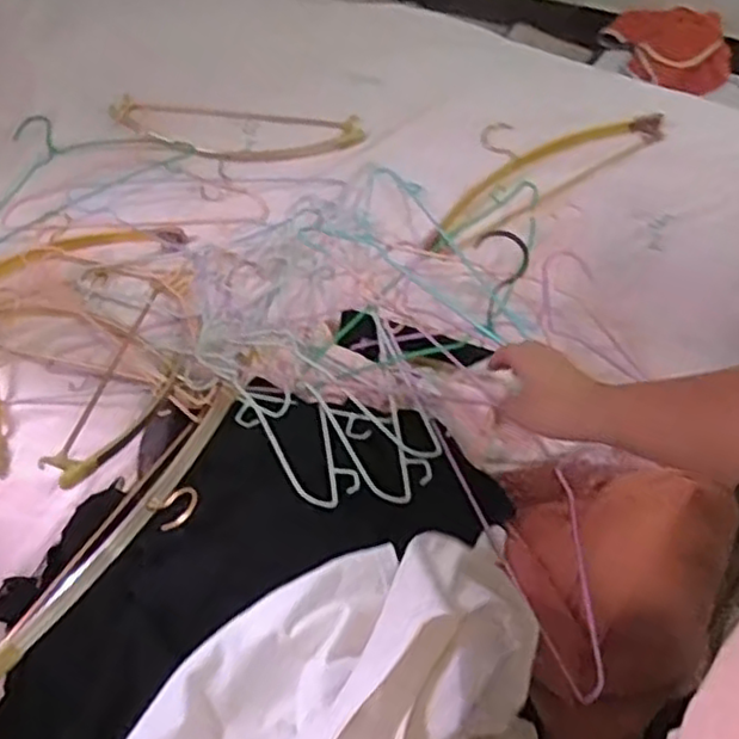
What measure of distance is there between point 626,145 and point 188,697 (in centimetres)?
83.8

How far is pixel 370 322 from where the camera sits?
35.60 inches

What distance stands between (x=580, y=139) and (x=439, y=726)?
770 millimetres

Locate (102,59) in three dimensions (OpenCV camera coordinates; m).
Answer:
(-0.411, -0.476, 1.158)

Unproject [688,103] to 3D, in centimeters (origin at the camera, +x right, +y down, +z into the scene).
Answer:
(41.6, -34.8, 101.1)

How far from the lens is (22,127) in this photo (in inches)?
45.26

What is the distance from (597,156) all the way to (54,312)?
29.08 inches

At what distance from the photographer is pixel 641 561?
0.77m

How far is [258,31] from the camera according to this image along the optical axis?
1.11m

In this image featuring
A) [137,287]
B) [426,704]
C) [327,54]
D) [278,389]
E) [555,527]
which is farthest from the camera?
[327,54]

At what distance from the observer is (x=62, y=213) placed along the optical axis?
41.62 inches

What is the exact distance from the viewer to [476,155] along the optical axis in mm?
1033

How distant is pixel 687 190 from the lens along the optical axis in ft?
3.17

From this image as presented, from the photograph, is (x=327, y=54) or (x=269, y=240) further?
(x=327, y=54)

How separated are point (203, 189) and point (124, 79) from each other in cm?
26.6

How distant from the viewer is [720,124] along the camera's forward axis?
988 mm

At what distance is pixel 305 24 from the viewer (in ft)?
3.65

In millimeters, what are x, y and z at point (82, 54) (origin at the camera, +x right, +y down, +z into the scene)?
(-440, -483, 1157)

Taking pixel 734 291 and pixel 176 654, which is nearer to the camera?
pixel 176 654

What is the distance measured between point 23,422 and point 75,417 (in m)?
0.07

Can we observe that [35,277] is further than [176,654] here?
Yes

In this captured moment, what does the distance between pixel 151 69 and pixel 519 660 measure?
0.98 m

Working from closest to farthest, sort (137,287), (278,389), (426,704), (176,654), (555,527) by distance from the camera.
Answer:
1. (426,704)
2. (176,654)
3. (555,527)
4. (278,389)
5. (137,287)
